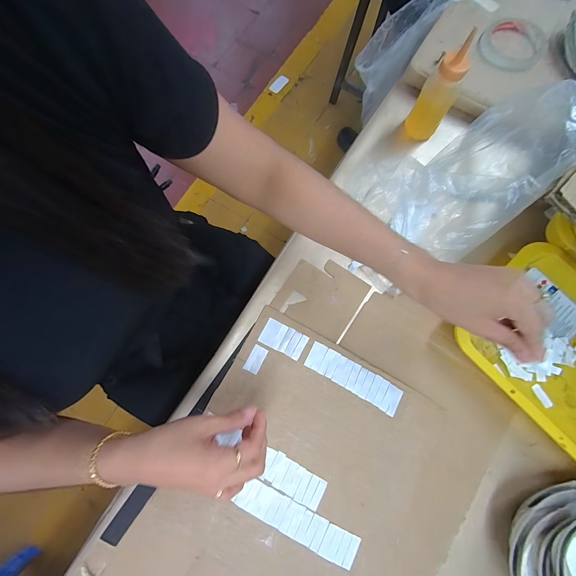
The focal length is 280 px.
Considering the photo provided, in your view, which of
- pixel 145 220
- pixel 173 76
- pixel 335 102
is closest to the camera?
pixel 173 76

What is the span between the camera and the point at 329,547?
1.095 ft

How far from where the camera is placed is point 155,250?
0.774 feet

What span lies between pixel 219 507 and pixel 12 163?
393 millimetres

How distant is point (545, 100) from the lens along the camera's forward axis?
0.318 m

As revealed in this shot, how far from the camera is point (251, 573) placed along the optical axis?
0.330m

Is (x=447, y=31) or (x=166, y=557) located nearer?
(x=166, y=557)

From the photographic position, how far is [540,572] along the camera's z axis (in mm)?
304

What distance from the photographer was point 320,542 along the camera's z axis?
1.100 feet

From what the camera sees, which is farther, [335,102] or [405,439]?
[335,102]

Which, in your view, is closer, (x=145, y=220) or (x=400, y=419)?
(x=145, y=220)

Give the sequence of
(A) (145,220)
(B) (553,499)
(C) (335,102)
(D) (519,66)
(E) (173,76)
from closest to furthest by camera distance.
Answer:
(E) (173,76), (A) (145,220), (B) (553,499), (D) (519,66), (C) (335,102)

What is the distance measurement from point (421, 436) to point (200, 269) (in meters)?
0.373

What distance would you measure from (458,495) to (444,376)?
0.143m

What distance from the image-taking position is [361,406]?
369mm

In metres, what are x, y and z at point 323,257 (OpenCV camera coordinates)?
(0.054, -0.045, 0.418)

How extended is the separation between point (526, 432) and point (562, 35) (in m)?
0.608

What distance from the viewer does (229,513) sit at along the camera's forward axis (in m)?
0.343

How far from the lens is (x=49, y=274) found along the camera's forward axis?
18.7 centimetres

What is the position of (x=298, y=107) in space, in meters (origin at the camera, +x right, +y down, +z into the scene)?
(0.052, -0.859, 1.329)

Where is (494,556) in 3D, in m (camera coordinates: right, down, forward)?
(0.251, 0.326, 0.339)

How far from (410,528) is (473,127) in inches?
21.69

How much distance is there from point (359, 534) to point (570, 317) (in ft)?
1.334
